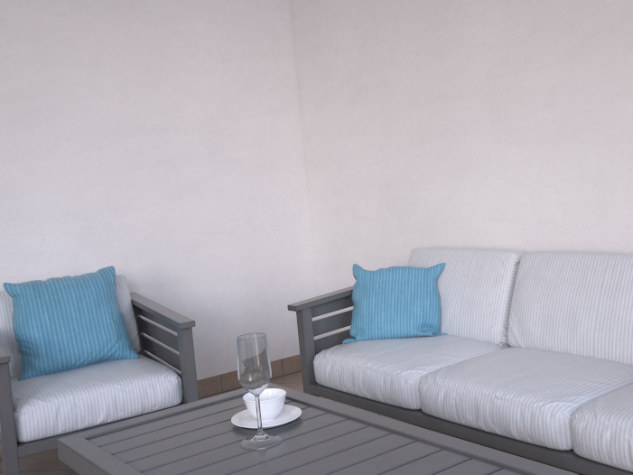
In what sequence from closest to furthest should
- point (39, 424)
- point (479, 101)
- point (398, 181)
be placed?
1. point (39, 424)
2. point (479, 101)
3. point (398, 181)

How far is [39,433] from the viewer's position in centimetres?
311

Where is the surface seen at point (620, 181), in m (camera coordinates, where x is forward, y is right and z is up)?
(3.06, 1.18, 0.21)

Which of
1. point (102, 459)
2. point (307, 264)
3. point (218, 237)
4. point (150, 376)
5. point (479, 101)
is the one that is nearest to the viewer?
point (102, 459)

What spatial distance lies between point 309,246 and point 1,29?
6.75ft

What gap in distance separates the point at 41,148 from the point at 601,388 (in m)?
2.77

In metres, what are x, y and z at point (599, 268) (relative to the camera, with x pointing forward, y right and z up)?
(2.95, 1.05, -0.12)

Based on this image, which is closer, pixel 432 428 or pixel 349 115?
pixel 432 428

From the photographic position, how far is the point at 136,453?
7.10 feet

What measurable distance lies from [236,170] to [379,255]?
0.95m

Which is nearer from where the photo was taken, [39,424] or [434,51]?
[39,424]

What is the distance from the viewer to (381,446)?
6.66 ft

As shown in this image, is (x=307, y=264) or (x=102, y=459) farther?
(x=307, y=264)

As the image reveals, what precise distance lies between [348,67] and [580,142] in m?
1.55

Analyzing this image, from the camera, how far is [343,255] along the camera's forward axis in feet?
15.0

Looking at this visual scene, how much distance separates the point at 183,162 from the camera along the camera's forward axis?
4.33m

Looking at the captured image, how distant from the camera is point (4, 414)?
9.96 ft

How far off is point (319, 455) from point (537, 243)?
1.78 meters

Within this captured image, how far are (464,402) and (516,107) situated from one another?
4.46 feet

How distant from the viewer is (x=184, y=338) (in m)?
3.38

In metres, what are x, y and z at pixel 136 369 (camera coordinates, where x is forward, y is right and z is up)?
(3.42, -0.75, -0.55)

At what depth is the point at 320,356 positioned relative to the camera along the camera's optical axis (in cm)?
348

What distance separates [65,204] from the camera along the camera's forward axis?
3970 mm
